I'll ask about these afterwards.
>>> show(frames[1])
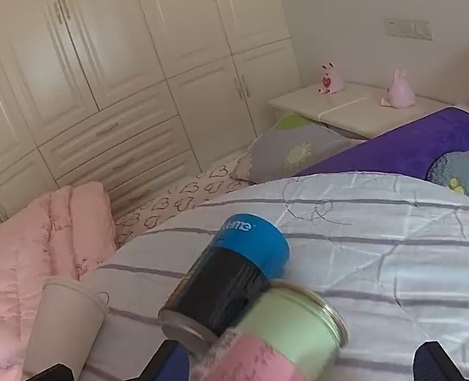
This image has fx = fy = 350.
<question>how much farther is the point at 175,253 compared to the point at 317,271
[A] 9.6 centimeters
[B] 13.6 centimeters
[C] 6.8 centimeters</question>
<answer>[A]</answer>
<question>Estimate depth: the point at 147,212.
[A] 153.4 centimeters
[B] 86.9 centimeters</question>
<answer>[A]</answer>
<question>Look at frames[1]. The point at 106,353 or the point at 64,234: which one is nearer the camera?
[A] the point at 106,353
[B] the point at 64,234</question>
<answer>[A]</answer>
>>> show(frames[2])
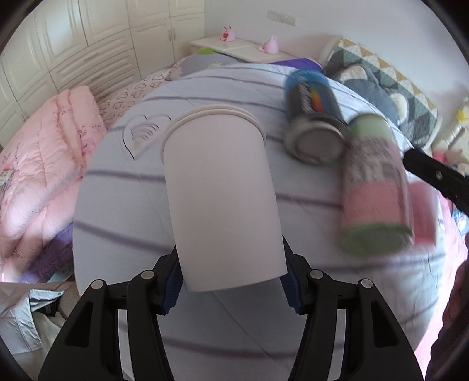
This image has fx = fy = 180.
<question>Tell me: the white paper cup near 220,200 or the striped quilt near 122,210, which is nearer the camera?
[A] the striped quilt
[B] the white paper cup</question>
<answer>[B]</answer>
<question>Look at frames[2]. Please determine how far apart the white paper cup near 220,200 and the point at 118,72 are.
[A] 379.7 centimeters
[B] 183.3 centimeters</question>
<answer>[B]</answer>
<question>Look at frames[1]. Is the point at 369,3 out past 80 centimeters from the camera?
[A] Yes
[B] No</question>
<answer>[A]</answer>
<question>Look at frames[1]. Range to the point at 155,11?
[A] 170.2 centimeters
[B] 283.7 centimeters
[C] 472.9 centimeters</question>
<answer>[A]</answer>
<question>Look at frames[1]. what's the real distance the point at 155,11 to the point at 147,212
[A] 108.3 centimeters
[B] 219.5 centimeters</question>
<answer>[A]</answer>
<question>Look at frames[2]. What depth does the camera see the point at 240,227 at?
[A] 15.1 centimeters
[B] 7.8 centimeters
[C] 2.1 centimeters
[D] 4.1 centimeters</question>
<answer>[B]</answer>
